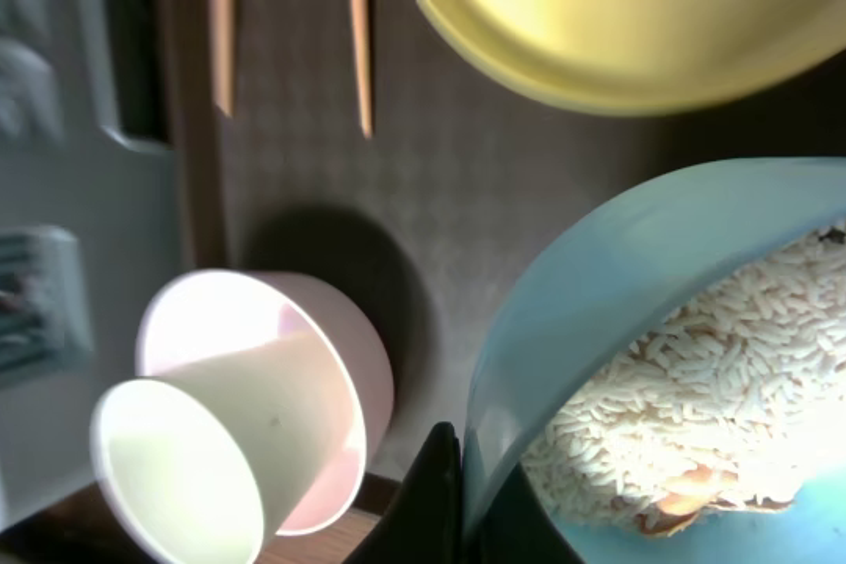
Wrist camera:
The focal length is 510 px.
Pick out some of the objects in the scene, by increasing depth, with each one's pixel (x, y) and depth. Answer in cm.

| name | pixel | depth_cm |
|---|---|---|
| brown nut piece | [701, 481] | 12.4 |
| brown nut piece | [768, 506] | 12.5 |
| brown nut piece | [677, 505] | 12.6 |
| brown nut piece | [669, 525] | 12.7 |
| white cup | [201, 462] | 20.1 |
| wooden chopstick | [365, 110] | 21.2 |
| wooden chopstick | [223, 25] | 22.5 |
| pink cup | [207, 314] | 22.5 |

